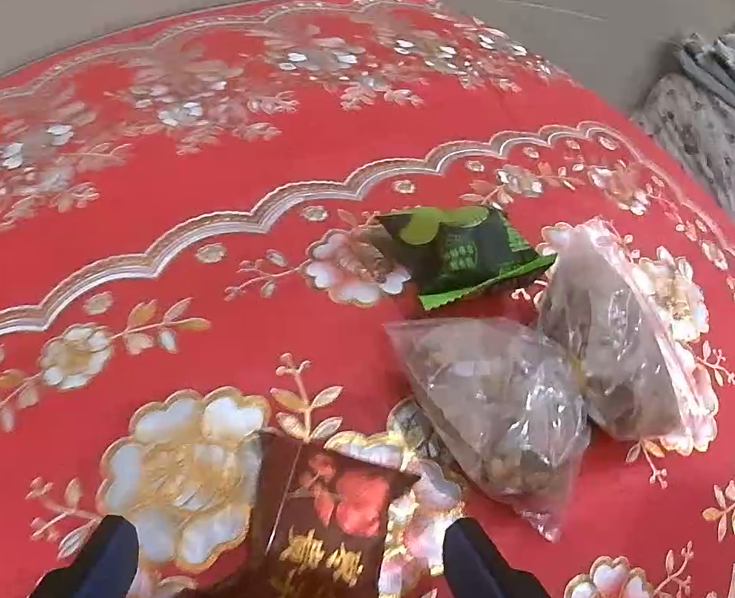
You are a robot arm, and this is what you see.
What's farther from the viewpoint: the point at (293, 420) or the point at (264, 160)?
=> point at (264, 160)
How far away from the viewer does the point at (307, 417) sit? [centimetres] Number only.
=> 14.9
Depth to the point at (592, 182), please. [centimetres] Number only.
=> 27.4
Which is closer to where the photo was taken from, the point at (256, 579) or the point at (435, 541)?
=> point at (256, 579)
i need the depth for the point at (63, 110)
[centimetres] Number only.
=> 25.4
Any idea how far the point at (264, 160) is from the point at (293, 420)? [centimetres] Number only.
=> 14.1
